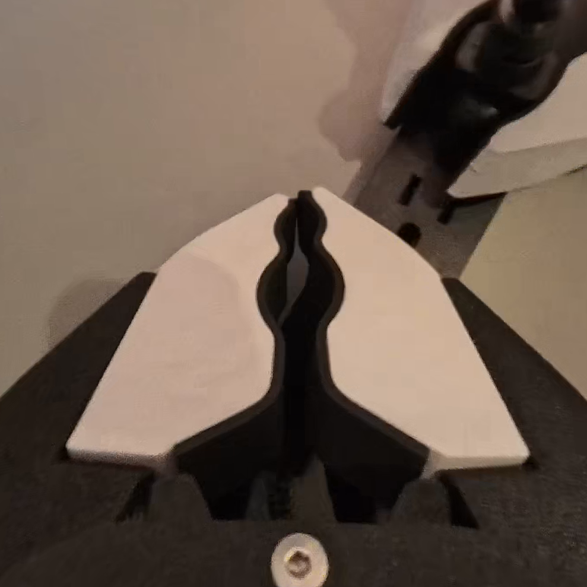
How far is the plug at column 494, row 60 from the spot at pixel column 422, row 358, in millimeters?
Around 72mm
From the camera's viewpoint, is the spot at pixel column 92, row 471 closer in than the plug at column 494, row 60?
Yes
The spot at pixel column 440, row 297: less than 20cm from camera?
Yes
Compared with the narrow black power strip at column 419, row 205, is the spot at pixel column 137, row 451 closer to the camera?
Yes
